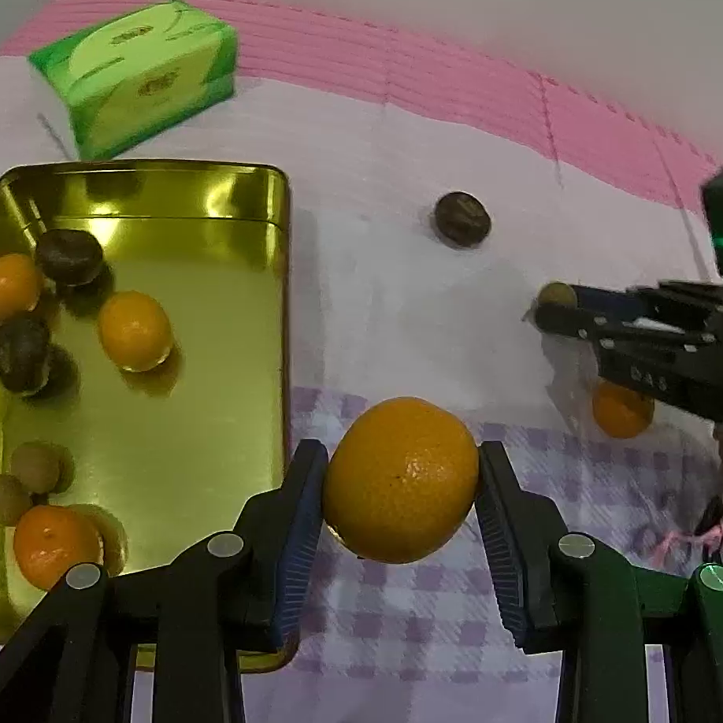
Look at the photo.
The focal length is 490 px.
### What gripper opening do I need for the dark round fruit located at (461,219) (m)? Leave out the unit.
0.040

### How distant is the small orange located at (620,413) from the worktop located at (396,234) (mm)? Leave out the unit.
174

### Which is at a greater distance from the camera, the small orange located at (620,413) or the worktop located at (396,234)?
worktop

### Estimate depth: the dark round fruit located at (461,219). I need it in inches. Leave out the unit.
11.6

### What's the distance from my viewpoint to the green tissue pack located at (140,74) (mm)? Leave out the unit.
243

